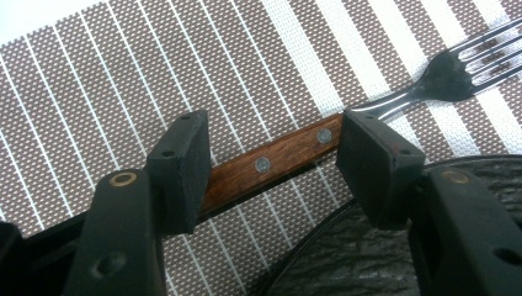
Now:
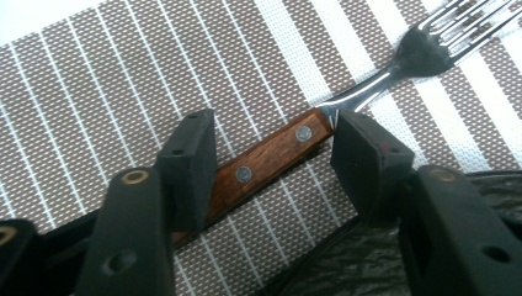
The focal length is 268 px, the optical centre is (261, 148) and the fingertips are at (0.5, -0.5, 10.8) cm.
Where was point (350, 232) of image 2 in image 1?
[349, 211]
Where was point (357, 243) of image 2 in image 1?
[356, 222]
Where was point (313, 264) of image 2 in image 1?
[315, 241]
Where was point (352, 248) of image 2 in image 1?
[352, 227]
